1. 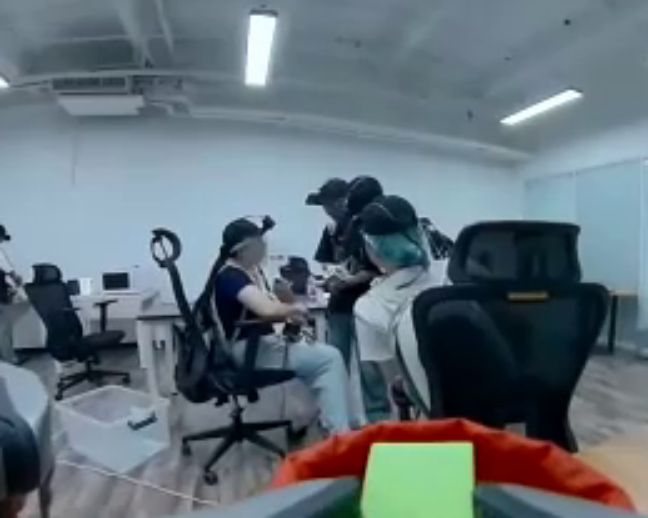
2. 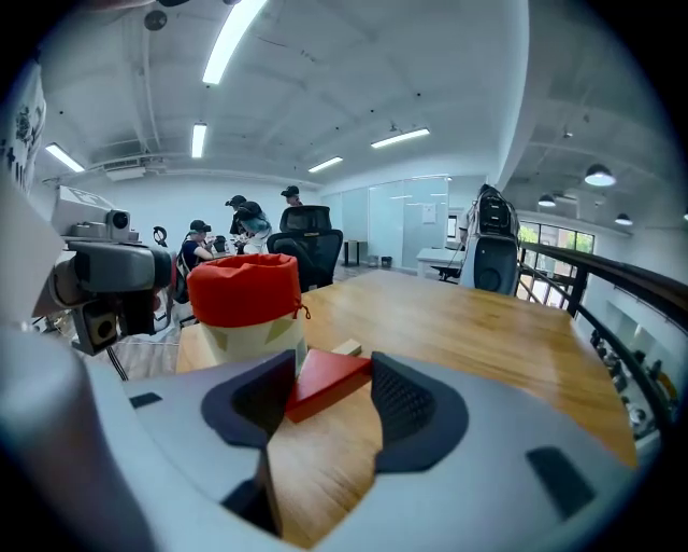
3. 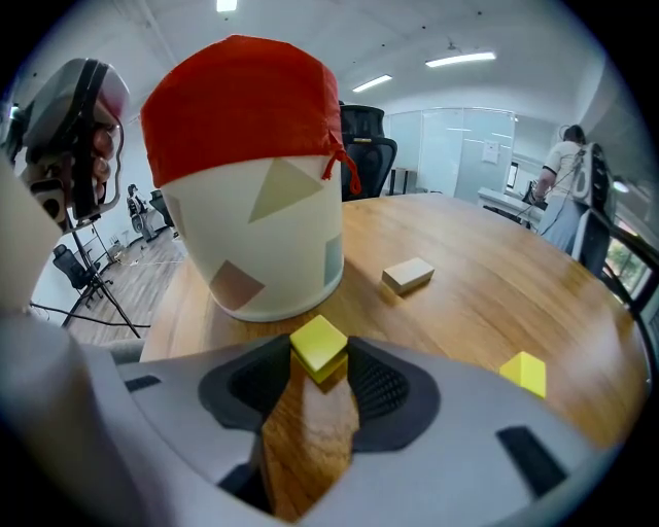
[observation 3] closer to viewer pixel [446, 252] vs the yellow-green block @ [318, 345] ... yellow-green block @ [318, 345]
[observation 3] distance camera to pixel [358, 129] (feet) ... 2
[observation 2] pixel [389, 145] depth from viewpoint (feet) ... 11
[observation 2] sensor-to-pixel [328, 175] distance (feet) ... 17
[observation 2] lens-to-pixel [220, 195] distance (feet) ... 11
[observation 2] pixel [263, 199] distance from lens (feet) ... 14
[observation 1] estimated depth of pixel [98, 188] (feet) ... 14
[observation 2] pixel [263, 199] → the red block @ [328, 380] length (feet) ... 17
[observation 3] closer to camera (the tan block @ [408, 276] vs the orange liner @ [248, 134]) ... orange liner
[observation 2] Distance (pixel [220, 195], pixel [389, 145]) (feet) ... 15
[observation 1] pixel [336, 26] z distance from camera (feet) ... 13
